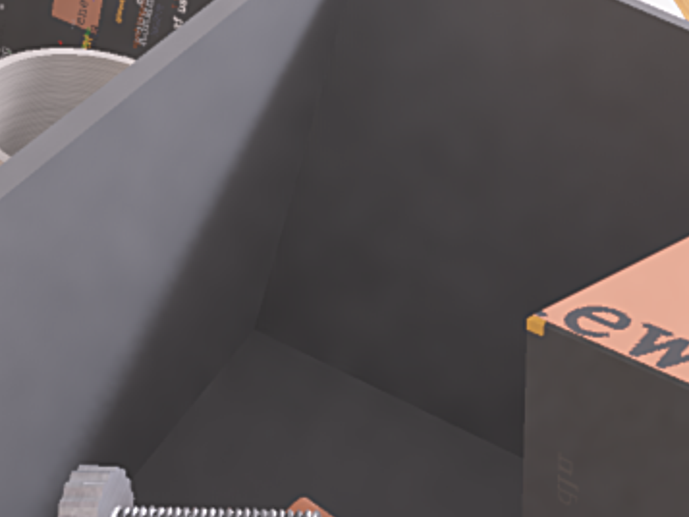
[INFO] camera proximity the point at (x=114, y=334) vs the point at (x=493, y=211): The point at (x=114, y=334).
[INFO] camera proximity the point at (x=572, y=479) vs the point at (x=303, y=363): The point at (x=572, y=479).
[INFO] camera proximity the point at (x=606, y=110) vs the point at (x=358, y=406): The point at (x=606, y=110).
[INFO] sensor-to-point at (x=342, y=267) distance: 49cm.
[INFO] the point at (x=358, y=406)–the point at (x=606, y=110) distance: 14cm.
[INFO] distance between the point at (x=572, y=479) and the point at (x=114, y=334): 15cm.
